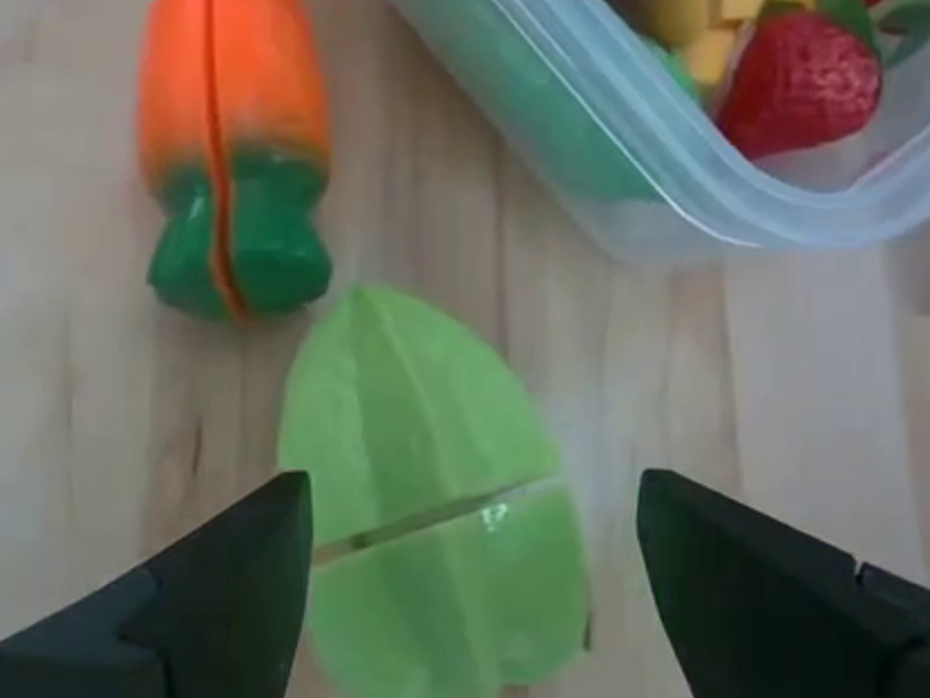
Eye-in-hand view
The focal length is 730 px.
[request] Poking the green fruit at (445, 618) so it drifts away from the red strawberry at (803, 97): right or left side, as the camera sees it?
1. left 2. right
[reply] 2. right
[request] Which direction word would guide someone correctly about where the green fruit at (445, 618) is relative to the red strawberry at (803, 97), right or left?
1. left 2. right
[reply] 1. left
